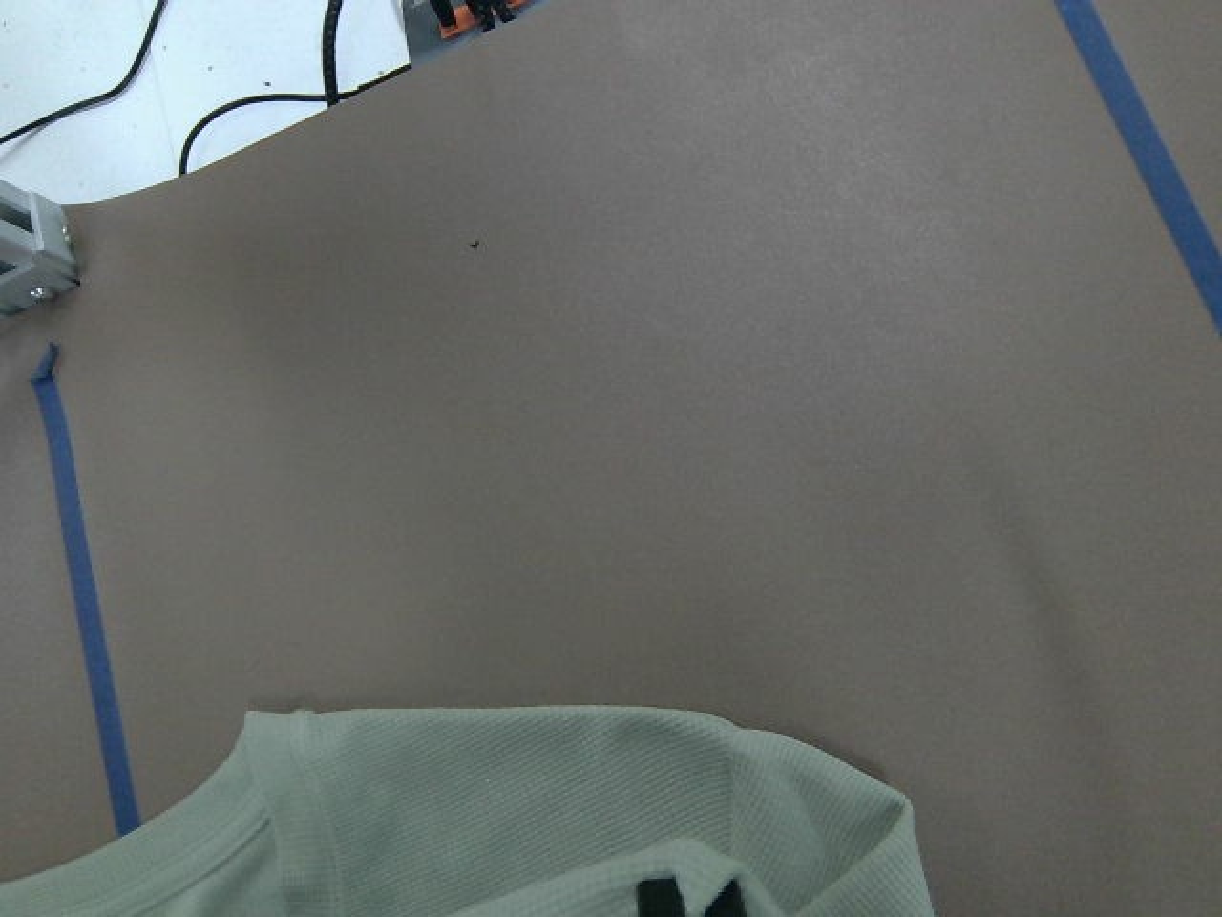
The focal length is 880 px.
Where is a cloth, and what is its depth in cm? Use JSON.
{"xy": [531, 810], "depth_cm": 28.3}
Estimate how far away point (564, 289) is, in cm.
31.4
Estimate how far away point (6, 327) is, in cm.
36.4
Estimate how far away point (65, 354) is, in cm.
35.7
